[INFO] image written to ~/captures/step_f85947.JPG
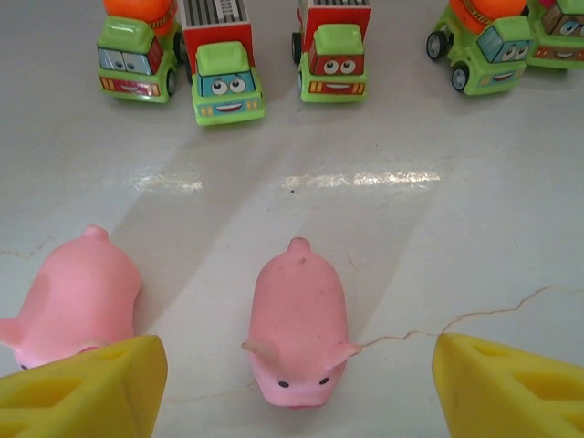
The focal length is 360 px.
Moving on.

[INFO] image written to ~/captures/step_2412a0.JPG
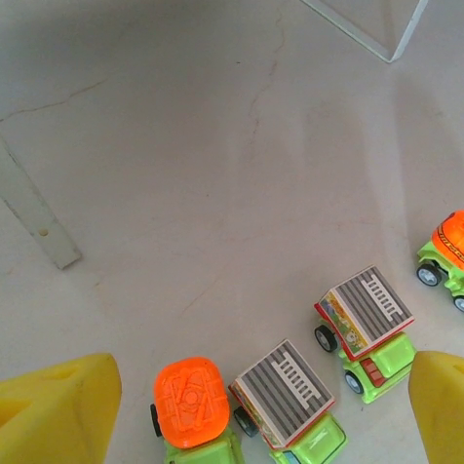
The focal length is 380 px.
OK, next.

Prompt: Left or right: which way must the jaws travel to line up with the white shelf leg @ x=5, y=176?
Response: left

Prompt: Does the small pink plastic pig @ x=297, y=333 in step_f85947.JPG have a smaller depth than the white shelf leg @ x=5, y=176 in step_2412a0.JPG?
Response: Yes

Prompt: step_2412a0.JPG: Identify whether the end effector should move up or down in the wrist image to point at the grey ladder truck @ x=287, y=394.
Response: down

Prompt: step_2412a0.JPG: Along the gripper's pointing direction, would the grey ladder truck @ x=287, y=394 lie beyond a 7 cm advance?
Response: No

